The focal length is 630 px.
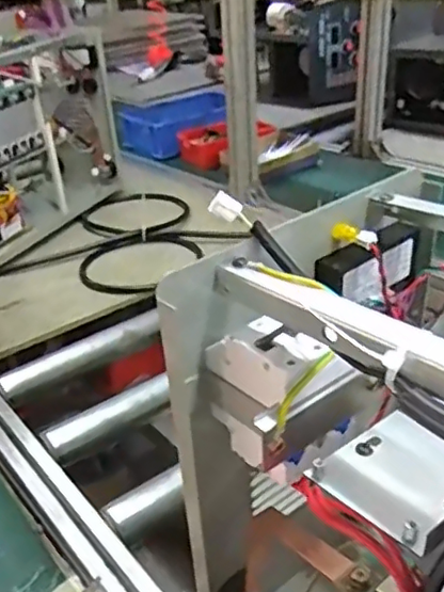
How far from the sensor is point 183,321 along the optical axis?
12.43 inches

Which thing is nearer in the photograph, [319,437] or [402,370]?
[402,370]

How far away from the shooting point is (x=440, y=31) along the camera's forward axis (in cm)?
157.2

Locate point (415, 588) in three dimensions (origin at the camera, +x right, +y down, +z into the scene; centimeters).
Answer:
(7.7, 11.7, 24.8)

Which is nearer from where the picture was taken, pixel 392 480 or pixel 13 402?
pixel 392 480

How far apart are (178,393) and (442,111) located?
152.0cm

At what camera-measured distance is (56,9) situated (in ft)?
6.125

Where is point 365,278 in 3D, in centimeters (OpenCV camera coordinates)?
(8.1, -0.8, 37.3)

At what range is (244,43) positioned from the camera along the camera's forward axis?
1.157 meters

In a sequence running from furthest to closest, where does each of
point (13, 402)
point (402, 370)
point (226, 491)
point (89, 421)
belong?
point (13, 402)
point (89, 421)
point (226, 491)
point (402, 370)

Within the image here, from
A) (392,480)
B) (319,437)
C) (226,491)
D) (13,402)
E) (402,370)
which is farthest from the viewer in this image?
(13,402)

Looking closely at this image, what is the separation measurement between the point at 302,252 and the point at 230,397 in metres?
0.091

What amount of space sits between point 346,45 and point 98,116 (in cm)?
86.8

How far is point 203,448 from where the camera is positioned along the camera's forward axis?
369 mm

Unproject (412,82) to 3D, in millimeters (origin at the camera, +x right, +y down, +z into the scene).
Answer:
(458, -510, 1661)

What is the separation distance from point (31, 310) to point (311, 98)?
131.5cm

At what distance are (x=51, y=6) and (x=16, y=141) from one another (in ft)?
2.922

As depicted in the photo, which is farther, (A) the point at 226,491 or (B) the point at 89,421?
(B) the point at 89,421

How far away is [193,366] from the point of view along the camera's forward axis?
12.96 inches

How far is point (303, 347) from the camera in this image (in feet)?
0.995

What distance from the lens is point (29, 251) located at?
3.730 ft

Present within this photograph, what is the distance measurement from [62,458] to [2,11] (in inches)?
74.55

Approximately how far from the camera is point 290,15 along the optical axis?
2015mm
